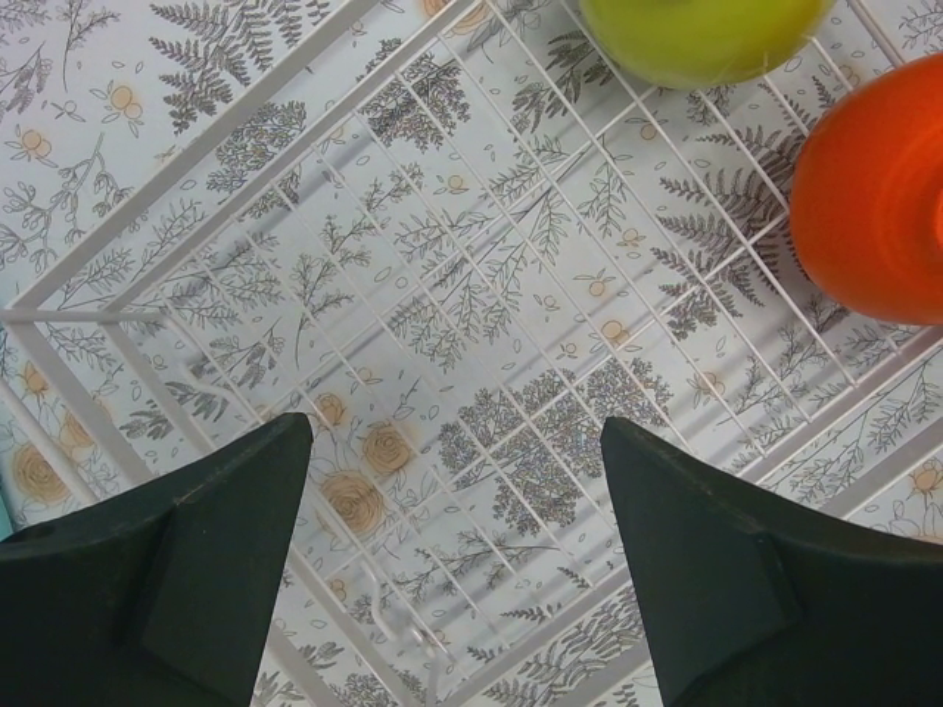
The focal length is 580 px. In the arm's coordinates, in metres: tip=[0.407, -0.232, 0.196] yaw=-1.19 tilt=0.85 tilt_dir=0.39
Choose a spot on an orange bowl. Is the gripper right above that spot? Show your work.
Orange bowl: at (870, 168)
Going straight down, the gripper lands at: (463, 382)
Error right in the image ≈ 0.159 m
Error up in the image ≈ 0.089 m
Image right, in the arm's axes = (cos(yaw), sin(yaw)) = (cos(-1.19), sin(-1.19)) = (0.372, -0.928)
Image up, in the arm's axes = (-sin(yaw), cos(yaw)) = (0.928, 0.372)
Move = error right * image right + error up * image up = 0.159 * (0.372, -0.928) + 0.089 * (0.928, 0.372) = (0.142, -0.114) m
Target = tip + move = (0.407, -0.232) + (0.142, -0.114) = (0.549, -0.346) m
Length of the move = sqrt(0.142^2 + (-0.114)^2) = 0.182 m
Lined up (within 0.02 m)? 0.182 >= 0.02, so no
